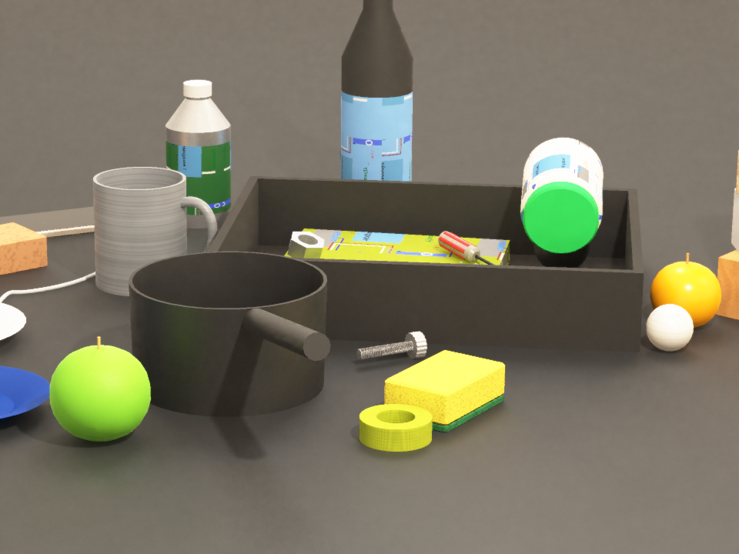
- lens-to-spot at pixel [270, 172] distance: 8.8 ft
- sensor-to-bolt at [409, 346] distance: 6.7 ft
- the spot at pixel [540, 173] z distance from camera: 7.3 ft
